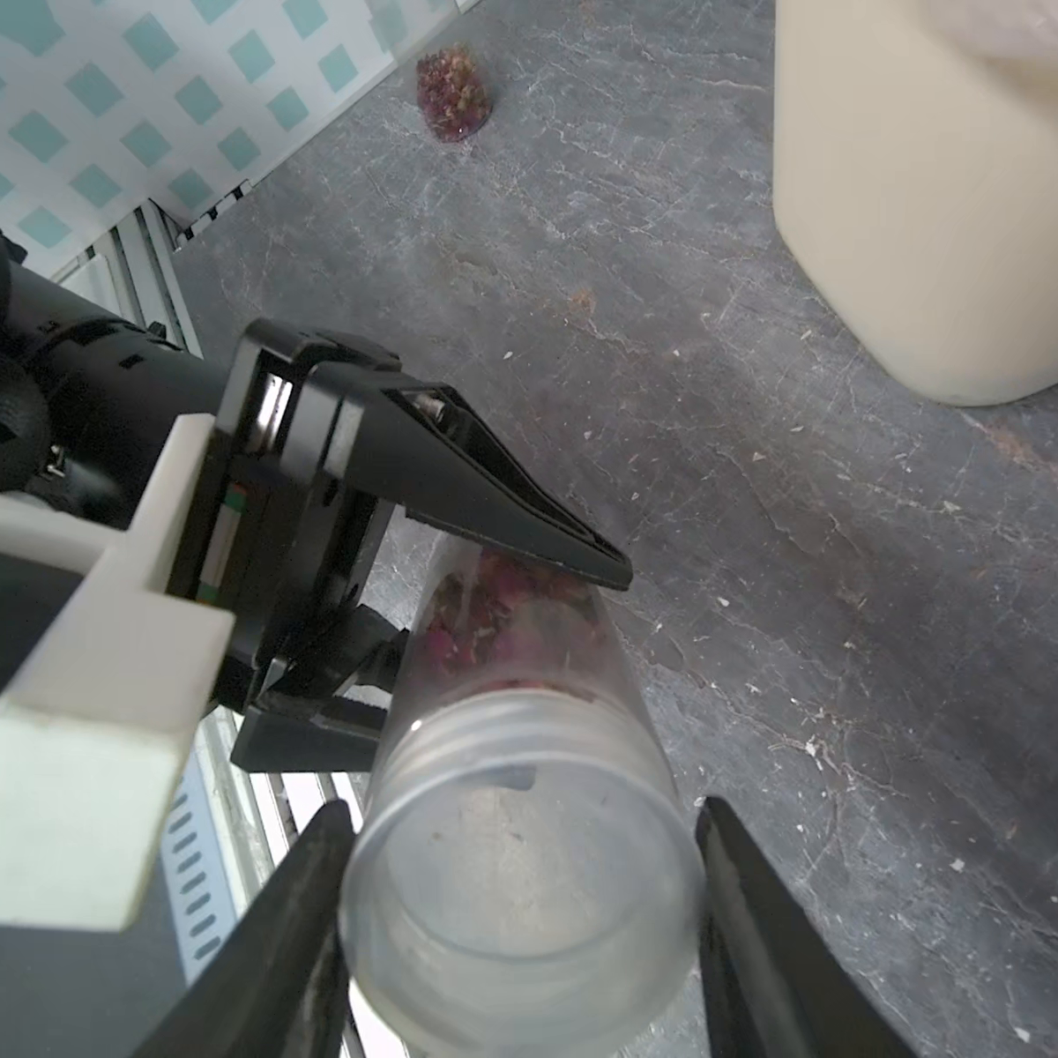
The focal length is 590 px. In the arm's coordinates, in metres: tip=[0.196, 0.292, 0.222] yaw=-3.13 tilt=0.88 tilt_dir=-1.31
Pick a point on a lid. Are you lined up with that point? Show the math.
Lid: pixel (521, 887)
Where the gripper would land if lowered straight down: (532, 850)
Gap right in the picture ≈ 0.001 m
Gap up in the picture ≈ -0.003 m
Picture right, in the arm's axes = (cos(yaw), sin(yaw)) = (cos(-3.13), sin(-3.13)) = (-1.000, -0.012)
Picture up, in the arm's axes = (-sin(yaw), cos(yaw)) = (0.012, -1.000)
Move = gap right · picture right + gap up · picture up = 0.001 · (-1.000, -0.012) + (-0.003) · (0.012, -1.000) = (-0.001, 0.003) m
Goal = tip + move = (0.196, 0.292) + (-0.001, 0.003) = (0.195, 0.295) m
Length of the move = √((-0.001)² + 0.003²) = 0.003 m
Lined up (within 0.02 m)? 0.003 < 0.02, so yes
